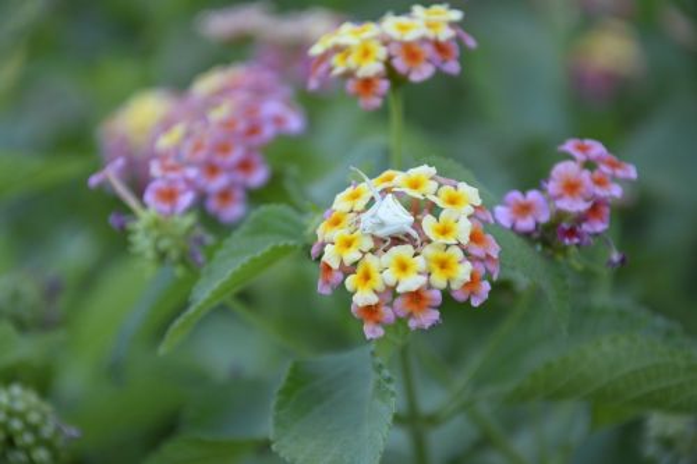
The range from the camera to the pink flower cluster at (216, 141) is 31.3 cm.
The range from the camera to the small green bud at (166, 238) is 29.6 cm.
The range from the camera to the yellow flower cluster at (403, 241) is 26.0 cm.
